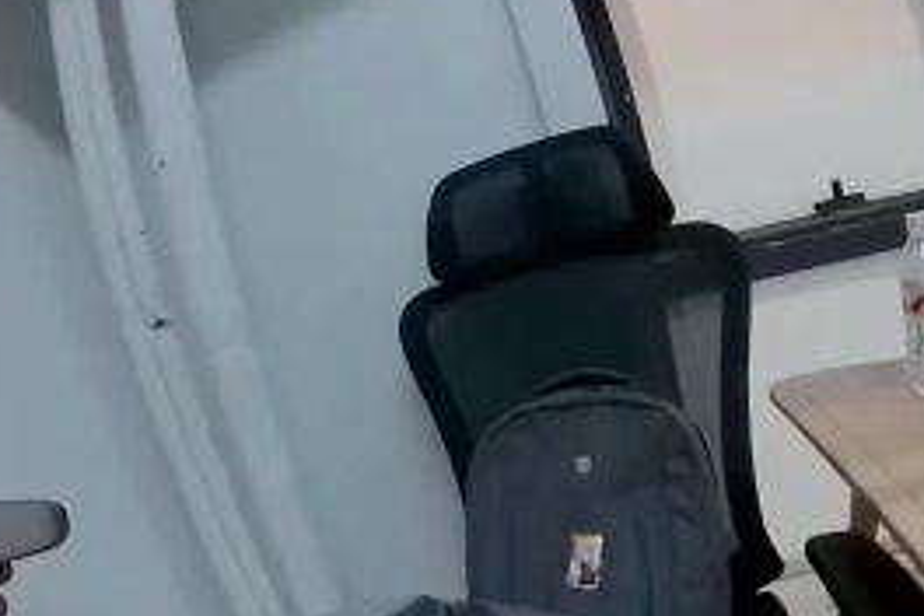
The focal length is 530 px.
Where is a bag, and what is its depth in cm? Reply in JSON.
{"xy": [600, 502], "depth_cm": 66.6}
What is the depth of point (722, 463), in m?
0.709
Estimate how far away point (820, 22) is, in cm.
89.5
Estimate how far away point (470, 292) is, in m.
0.834
